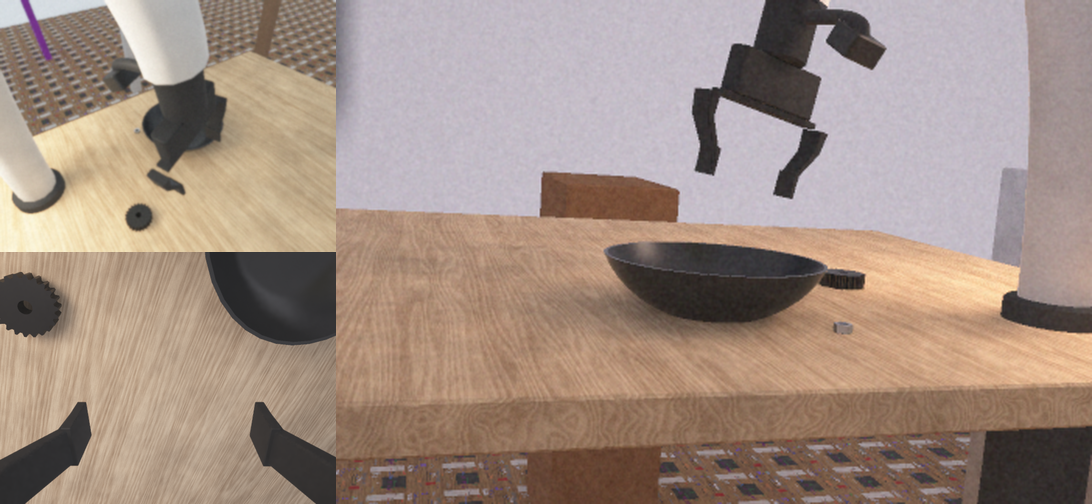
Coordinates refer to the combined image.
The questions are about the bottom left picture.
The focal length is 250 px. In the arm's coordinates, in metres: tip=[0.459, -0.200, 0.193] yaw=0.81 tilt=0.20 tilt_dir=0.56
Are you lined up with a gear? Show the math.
Gear: at (34, 295)
Where the gripper would land: (150, 358)
Error right in the image ≈ -0.083 m
Error up in the image ≈ 0.062 m
Image right, in the arm's axes = (cos(yaw), sin(yaw)) = (cos(0.81), sin(0.81)) = (0.689, 0.724)
Image up, in the arm's axes = (-sin(yaw), cos(yaw)) = (-0.724, 0.689)
Move = error right * image right + error up * image up = -0.083 * (0.689, 0.724) + 0.062 * (-0.724, 0.689) = (-0.102, -0.017) m
Target = tip + move = (0.459, -0.200) + (-0.102, -0.017) = (0.357, -0.217) m
Distance to move = sqrt((-0.102)^2 + (-0.017)^2) = 0.103 m
Lined up (within 0.02 m)? 0.103 >= 0.02, so no
